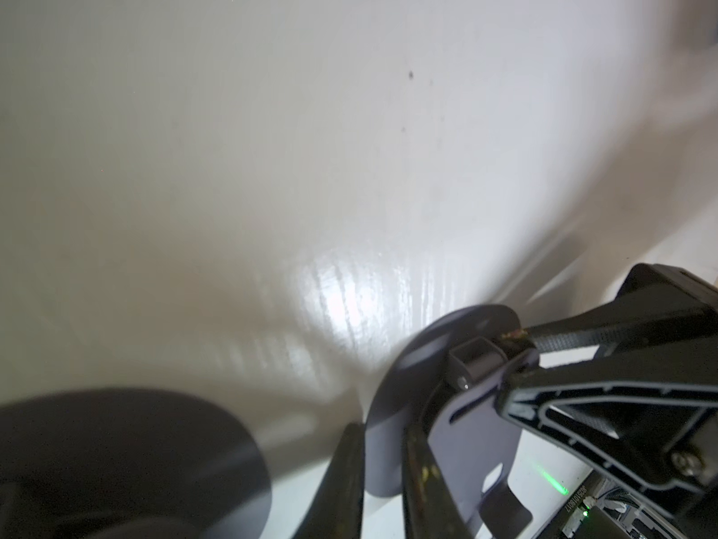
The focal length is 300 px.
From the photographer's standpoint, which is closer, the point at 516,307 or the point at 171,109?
the point at 171,109

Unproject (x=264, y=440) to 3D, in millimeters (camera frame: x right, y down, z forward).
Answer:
(-24, 41, 80)

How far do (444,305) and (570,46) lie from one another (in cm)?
7.6

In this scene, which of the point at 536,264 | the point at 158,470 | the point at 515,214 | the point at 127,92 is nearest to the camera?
the point at 127,92

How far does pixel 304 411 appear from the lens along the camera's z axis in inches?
3.26

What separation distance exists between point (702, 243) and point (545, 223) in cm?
27.0

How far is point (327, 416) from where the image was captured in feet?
0.289

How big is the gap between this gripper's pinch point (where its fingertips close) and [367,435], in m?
0.006

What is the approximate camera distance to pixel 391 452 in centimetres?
10.8

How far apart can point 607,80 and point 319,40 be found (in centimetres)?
9.6

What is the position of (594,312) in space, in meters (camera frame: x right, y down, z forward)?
(0.102, 0.018, 0.121)

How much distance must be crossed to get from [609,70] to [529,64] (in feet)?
0.131

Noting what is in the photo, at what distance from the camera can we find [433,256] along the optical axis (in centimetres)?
8.4

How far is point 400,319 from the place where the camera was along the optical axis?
3.48 inches

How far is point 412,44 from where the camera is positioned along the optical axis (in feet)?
0.189

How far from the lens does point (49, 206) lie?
0.047m

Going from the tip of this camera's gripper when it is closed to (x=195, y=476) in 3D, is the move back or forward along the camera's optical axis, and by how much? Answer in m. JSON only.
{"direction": "back", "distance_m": 0.023}

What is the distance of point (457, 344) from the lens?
0.106 m

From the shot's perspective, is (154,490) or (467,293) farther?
(467,293)

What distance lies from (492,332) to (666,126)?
4.76 inches

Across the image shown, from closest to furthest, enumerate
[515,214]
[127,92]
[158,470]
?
1. [127,92]
2. [158,470]
3. [515,214]

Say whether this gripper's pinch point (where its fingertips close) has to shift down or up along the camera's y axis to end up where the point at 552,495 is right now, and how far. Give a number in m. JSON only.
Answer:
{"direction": "down", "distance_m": 0.177}

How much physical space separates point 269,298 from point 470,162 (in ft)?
0.191

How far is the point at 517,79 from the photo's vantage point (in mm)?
72

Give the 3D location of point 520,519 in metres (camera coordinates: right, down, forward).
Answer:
(0.080, 0.116, 0.141)

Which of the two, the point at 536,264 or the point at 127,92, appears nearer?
the point at 127,92

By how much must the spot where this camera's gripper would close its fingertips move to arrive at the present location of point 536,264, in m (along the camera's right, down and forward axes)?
(0.062, -0.052, 0.019)
